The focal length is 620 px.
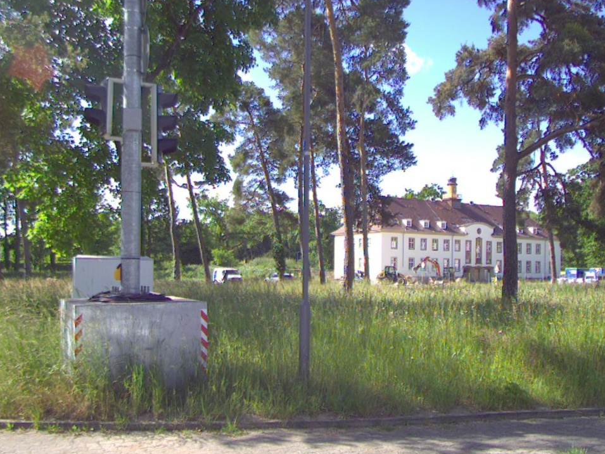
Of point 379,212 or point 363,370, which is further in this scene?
point 379,212

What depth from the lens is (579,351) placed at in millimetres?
7590

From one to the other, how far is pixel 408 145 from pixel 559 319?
1961 inches

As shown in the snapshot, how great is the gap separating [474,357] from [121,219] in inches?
171

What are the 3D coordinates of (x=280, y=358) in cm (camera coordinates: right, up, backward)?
(-25, -137, -669)

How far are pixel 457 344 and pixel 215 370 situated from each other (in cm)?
318

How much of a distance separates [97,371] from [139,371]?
0.47m

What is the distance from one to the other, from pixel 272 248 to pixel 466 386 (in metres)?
51.1

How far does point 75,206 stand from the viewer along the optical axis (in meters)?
19.0

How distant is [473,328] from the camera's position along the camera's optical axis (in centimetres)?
890

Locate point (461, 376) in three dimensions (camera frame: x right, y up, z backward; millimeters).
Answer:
(1838, -1678, -7276)

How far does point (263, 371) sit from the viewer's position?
22.0 feet

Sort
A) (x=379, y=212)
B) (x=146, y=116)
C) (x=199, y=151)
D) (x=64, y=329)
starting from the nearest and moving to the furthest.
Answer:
(x=64, y=329) → (x=146, y=116) → (x=199, y=151) → (x=379, y=212)

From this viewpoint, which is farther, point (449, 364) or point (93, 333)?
point (449, 364)

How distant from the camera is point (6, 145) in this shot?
397 inches

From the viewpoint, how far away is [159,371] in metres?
6.37

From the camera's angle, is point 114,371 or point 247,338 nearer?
point 114,371

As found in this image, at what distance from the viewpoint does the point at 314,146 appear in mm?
52939

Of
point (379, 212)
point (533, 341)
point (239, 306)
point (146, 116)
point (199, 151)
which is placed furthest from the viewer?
point (379, 212)

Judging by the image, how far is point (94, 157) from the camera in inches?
702

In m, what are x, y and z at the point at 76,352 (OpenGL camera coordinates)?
(-2.25, -1.19, -6.00)

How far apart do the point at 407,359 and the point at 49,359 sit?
427 cm

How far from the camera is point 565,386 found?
7109 millimetres
